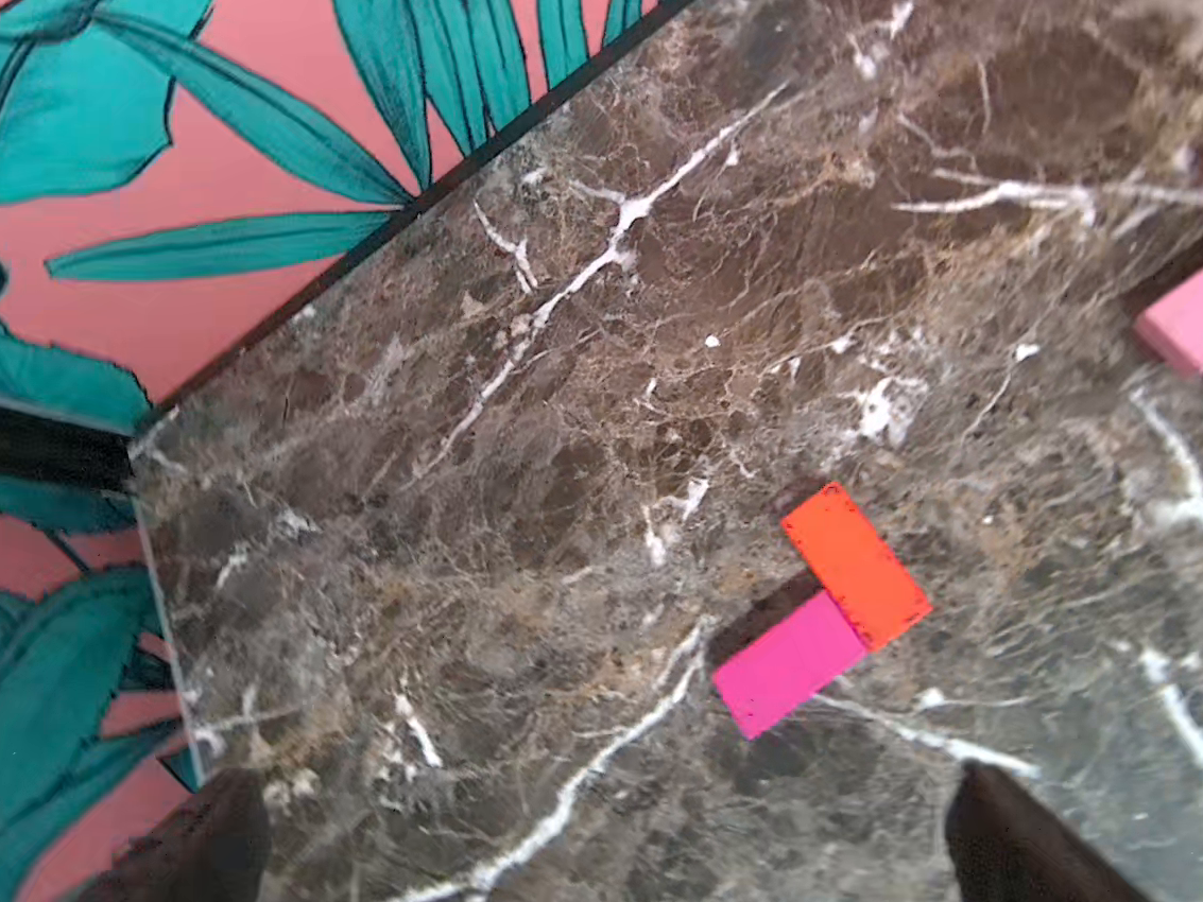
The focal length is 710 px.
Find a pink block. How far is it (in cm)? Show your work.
Pixel: (808, 647)
Endpoints: (729, 709), (846, 621)
Size in the image = √((846 − 729)² + (709 − 621)²) = 146 px
True size ≈ 6.0 cm
Distance from the camera = focal length × true size / size in the image = 710 × 6.0 / 146 = 29.2 cm
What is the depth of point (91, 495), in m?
0.495
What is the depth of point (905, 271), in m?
0.333
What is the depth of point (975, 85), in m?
0.343
